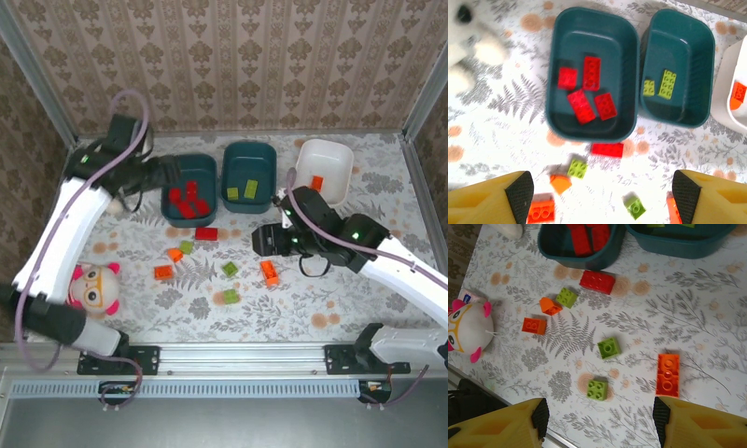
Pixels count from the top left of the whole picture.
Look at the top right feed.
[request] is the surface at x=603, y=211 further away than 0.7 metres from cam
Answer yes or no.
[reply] no
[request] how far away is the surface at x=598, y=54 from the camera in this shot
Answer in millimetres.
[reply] around 396 millimetres
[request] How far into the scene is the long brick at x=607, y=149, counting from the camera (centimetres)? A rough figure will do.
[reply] around 36 centimetres
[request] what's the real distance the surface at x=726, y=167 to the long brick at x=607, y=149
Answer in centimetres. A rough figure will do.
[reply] around 32 centimetres
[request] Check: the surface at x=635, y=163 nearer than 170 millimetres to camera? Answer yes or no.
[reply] no
